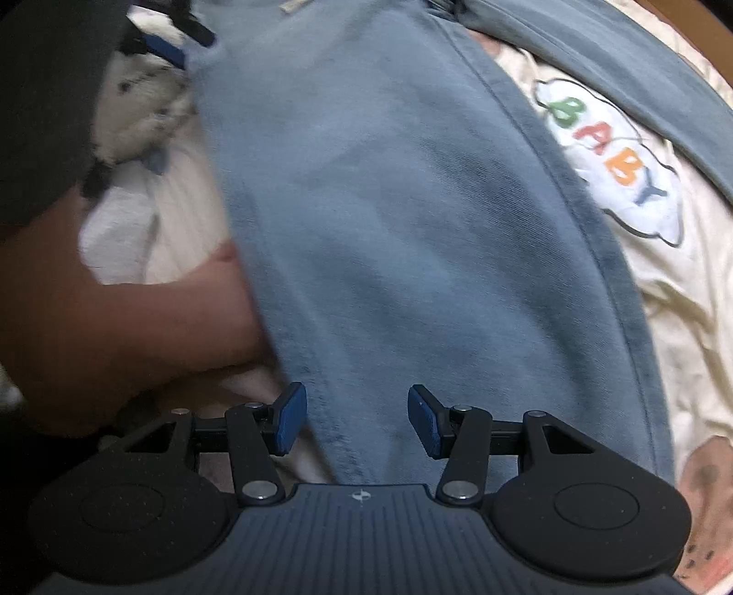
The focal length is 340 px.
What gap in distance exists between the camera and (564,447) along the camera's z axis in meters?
0.07

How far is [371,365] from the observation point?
200 mm

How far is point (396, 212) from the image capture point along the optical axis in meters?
0.22

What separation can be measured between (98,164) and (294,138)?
8.20 inches

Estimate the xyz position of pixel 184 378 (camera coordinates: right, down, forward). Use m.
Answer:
(-0.133, 0.052, 0.231)

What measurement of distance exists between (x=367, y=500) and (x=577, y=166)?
26.9 centimetres

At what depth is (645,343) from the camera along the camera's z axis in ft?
0.55

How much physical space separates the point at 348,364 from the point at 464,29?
33.3cm

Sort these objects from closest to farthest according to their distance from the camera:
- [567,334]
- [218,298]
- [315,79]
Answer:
1. [567,334]
2. [218,298]
3. [315,79]

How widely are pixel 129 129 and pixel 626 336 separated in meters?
0.46

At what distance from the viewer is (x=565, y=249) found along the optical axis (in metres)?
0.19

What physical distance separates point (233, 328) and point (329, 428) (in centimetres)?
8.6

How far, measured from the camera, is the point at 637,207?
19.3 centimetres

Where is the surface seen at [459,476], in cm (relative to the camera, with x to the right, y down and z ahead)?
(2.0, 3.3, 6.1)

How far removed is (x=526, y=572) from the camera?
0.114 feet

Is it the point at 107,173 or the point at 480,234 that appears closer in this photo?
the point at 480,234

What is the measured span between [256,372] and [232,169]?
0.16 meters

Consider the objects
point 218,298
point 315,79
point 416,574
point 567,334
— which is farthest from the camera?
point 315,79

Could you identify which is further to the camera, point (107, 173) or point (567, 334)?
point (107, 173)

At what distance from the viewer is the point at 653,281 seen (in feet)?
0.59

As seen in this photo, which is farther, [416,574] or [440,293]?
[440,293]

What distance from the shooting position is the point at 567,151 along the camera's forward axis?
0.21 meters

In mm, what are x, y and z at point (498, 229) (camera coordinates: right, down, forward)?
(87, -50, 199)
